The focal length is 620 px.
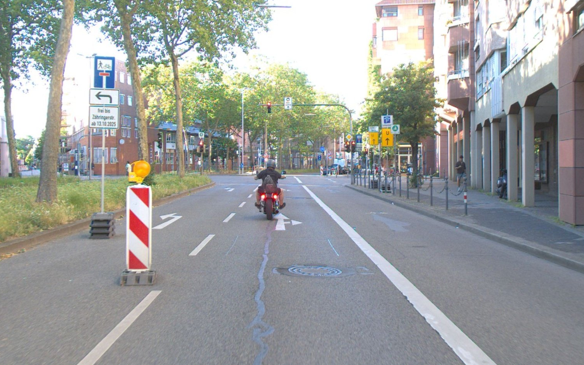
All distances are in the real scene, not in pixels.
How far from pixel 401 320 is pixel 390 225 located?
10.3 m

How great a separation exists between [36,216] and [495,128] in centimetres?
1999

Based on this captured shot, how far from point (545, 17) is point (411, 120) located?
1878cm

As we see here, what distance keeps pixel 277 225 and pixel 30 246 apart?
652cm

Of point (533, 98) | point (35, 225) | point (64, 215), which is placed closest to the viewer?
point (35, 225)

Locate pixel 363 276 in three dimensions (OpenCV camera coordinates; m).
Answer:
(1.01, 1.25, 8.78)

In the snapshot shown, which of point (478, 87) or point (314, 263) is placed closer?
point (314, 263)

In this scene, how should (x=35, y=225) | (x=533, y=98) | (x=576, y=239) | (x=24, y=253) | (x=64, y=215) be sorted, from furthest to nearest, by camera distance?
(x=533, y=98)
(x=64, y=215)
(x=35, y=225)
(x=576, y=239)
(x=24, y=253)

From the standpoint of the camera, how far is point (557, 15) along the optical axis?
15.5 metres

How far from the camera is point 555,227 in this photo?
14874 mm

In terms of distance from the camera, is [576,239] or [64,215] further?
[64,215]

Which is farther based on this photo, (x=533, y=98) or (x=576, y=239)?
(x=533, y=98)

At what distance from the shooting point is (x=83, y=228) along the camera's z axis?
14.4m

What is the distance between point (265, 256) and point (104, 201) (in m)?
8.84

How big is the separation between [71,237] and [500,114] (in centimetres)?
1741

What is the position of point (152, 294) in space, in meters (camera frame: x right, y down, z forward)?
(-1.71, 1.31, 7.78)

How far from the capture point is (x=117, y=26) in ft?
85.9

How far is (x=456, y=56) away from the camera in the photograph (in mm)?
38045

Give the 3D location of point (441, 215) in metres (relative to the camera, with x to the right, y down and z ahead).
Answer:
(4.46, 0.94, 18.52)

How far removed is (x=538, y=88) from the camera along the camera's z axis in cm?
1795

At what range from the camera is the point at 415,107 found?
35.3 metres

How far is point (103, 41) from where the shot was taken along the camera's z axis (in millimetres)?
32039

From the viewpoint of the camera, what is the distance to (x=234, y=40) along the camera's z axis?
3898cm
